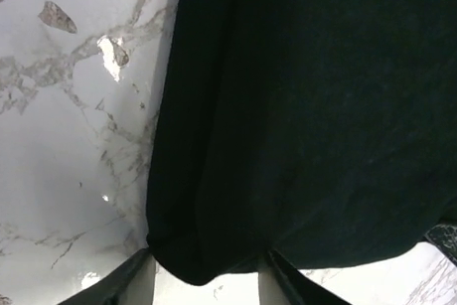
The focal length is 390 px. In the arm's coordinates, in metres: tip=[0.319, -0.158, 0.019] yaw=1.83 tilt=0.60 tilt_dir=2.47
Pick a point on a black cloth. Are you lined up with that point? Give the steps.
Black cloth: pixel (339, 116)
Spot straight below the gripper: (202, 256)
Error right in the picture ≈ 0.063 m
Error up in the picture ≈ 0.044 m
Picture right, in the arm's axes = (cos(yaw), sin(yaw)) = (cos(1.83), sin(1.83)) = (-0.256, 0.967)
Picture up, in the arm's axes = (-sin(yaw), cos(yaw)) = (-0.967, -0.256)
Move = error right · picture right + error up · picture up = 0.063 · (-0.256, 0.967) + 0.044 · (-0.967, -0.256) = (-0.059, 0.050) m
Target = tip + move = (0.319, -0.158) + (-0.059, 0.050) = (0.260, -0.108) m
Length of the move = √((-0.059)² + 0.050²) = 0.077 m
Lined up (within 0.02 m)? 0.077 ≥ 0.02, so no
